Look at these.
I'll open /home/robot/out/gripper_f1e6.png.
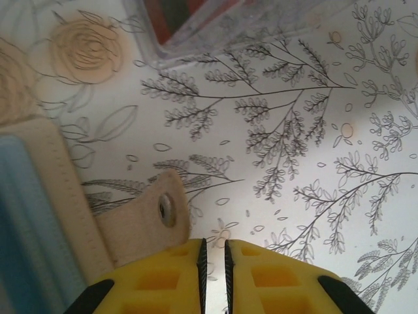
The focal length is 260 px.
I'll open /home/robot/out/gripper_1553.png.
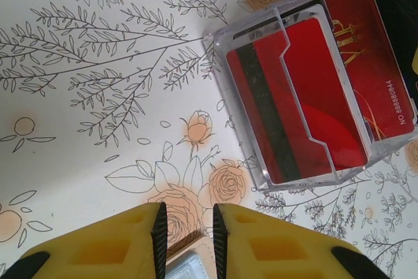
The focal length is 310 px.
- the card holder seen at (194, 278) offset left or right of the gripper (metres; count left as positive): -0.003
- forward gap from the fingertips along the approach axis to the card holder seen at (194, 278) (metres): 0.034
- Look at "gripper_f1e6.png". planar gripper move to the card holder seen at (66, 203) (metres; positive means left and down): (0.057, -0.014)
